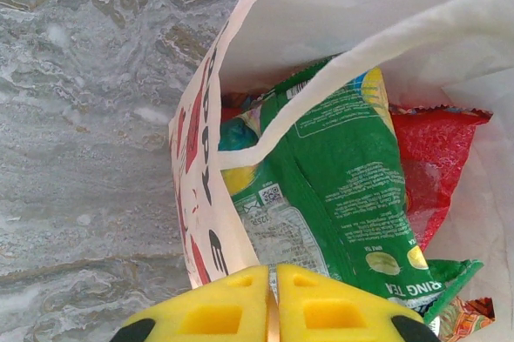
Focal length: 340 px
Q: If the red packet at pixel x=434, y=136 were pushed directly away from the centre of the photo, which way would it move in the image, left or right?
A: right
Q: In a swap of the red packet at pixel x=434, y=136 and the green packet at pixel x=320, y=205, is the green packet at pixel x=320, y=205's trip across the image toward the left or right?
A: right
